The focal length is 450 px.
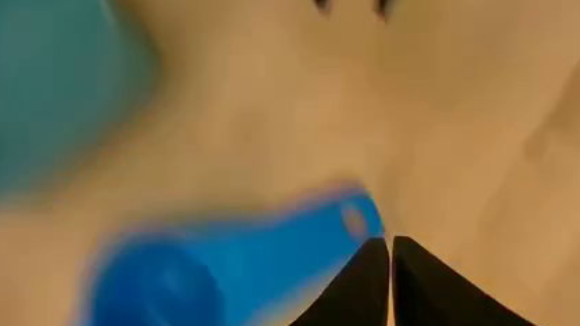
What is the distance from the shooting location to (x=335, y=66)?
261 mm

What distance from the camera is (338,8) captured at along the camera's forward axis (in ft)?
0.854

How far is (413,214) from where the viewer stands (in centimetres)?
24.7

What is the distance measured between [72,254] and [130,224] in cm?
4.2

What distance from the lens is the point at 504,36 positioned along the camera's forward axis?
23.6cm

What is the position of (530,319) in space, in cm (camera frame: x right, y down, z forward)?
(13.3, 8.7, 22.9)

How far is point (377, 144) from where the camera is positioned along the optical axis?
0.254m

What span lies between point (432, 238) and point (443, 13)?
127 millimetres

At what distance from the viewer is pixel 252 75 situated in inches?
10.72

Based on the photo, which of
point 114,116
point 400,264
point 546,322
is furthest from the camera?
point 114,116

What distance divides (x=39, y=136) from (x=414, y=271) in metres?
0.277

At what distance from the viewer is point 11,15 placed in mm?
294

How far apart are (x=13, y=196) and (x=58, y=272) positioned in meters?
0.055

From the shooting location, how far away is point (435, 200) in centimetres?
24.5

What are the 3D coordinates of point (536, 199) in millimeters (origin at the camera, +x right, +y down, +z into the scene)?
(137, 20, 234)

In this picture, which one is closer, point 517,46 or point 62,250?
point 517,46

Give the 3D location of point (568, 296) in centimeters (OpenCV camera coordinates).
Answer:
(15.3, 7.3, 22.6)

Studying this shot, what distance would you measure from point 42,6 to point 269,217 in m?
0.190

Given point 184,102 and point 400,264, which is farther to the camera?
point 184,102

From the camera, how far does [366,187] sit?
10.00 inches

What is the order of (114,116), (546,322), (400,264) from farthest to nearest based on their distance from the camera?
(114,116) → (546,322) → (400,264)

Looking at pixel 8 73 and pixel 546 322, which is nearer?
pixel 546 322

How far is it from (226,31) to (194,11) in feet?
0.078
